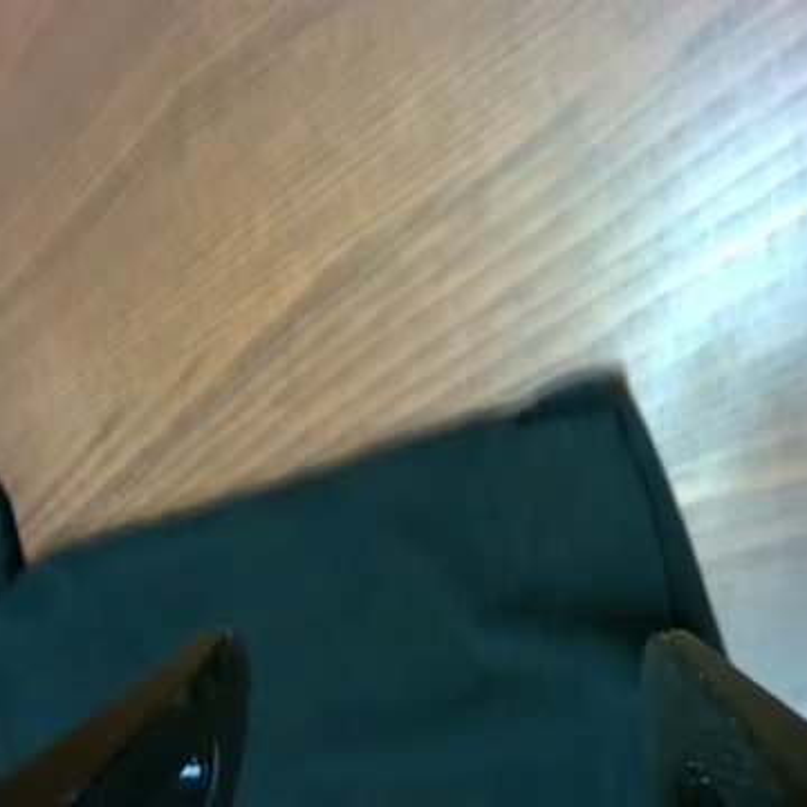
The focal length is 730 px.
How far are the tips of the gripper jaws from the black cloth seen at column 440, row 583 (millimetres)? Answer: about 187mm
